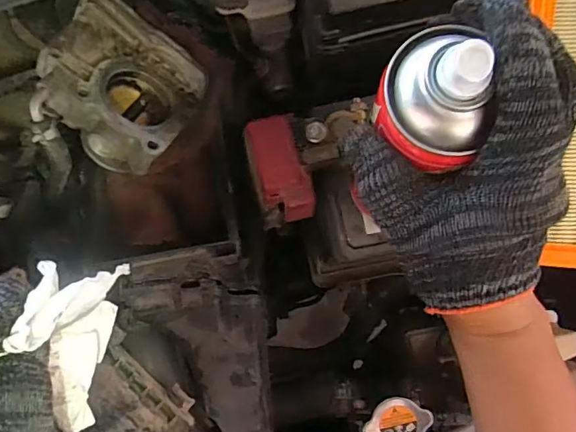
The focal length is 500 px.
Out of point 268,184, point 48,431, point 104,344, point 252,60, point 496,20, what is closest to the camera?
point 496,20

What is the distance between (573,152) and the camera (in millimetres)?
361

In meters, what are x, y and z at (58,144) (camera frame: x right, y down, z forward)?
(-0.171, -0.052, 0.381)

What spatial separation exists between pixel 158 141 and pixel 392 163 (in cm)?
21.8

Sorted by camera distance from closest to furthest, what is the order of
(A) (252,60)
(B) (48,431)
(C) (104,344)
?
(B) (48,431) < (C) (104,344) < (A) (252,60)

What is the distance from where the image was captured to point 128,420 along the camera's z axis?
0.329 m

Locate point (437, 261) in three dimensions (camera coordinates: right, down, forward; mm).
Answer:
(76, 24, 252)

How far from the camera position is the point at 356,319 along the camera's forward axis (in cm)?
63.5

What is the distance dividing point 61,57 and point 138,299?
187 millimetres

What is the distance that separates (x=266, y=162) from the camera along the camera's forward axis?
1.176ft

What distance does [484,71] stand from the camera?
0.212 m

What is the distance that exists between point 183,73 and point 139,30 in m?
0.047

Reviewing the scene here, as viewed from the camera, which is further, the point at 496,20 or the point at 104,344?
the point at 104,344

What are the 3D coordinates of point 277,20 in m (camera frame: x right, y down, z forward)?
(-0.010, -0.176, 0.477)

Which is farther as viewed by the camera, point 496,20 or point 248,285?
point 248,285

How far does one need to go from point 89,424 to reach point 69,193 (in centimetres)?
20.1

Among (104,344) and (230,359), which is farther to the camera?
(230,359)

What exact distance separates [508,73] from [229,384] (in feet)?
0.979

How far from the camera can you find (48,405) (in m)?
0.245

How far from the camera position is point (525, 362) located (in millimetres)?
260

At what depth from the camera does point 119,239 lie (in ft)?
1.350

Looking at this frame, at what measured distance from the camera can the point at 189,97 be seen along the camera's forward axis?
1.413 feet

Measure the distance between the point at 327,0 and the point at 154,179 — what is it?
216 millimetres
